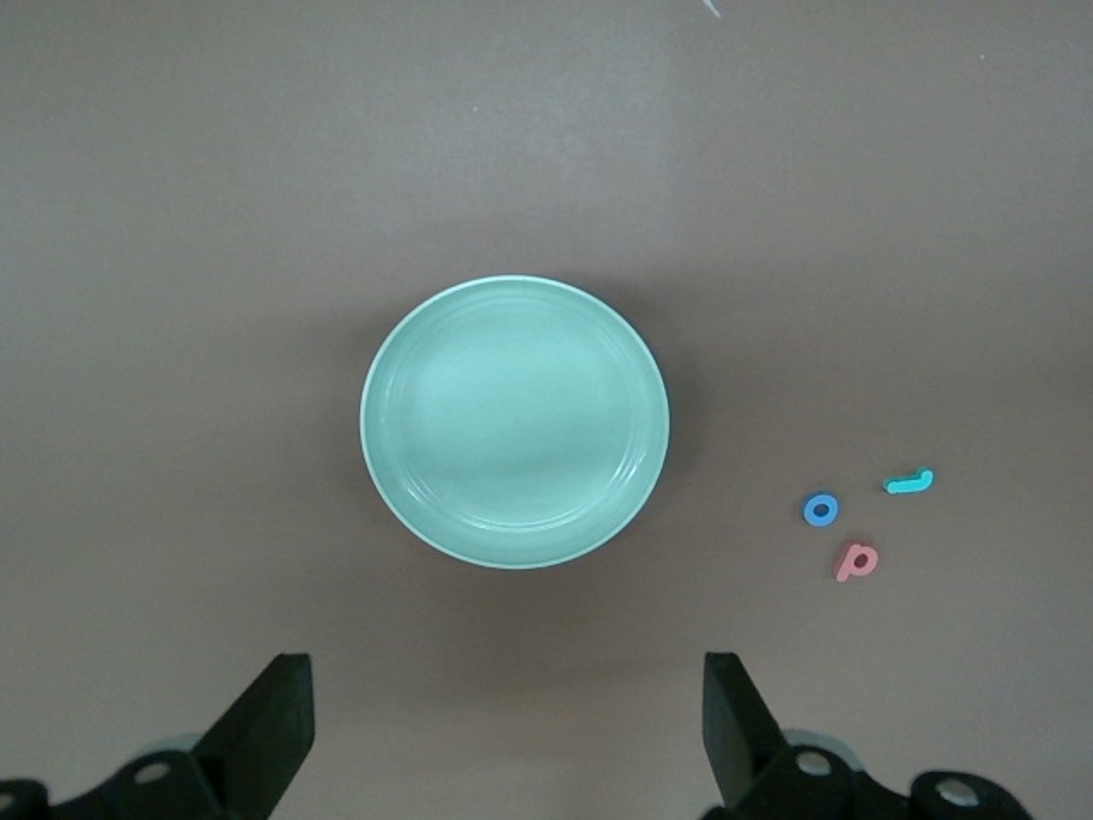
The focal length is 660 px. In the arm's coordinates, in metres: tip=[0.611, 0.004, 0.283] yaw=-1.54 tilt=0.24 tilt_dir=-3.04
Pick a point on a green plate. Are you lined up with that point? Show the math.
Green plate: pixel (514, 402)
Where the gripper would land: (526, 371)
Offset right in the picture ~ -0.008 m
Offset up in the picture ~ -0.021 m
Picture right, in the arm's axes = (cos(yaw), sin(yaw)) = (cos(-1.54), sin(-1.54)) = (0.031, -1.000)
Picture up, in the arm's axes = (-sin(yaw), cos(yaw)) = (1.000, 0.031)
Move = offset right * picture right + offset up * picture up = -0.008 * (0.031, -1.000) + (-0.021) * (1.000, 0.031) = (-0.021, 0.007) m
Target = tip + move = (0.611, 0.004) + (-0.021, 0.007) = (0.590, 0.011) m
Distance to move = sqrt((-0.021)**2 + 0.007**2) = 0.022 m
Lined up (within 0.02 m)? 0.022 >= 0.02, so no
